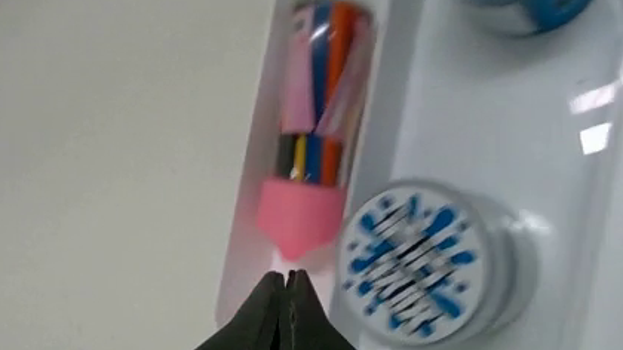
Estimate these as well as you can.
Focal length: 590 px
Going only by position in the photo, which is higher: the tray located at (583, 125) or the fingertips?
The tray located at (583, 125).
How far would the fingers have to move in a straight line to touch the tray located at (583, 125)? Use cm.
Roughly 16.9 centimetres.
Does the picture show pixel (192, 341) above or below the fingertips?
Below.
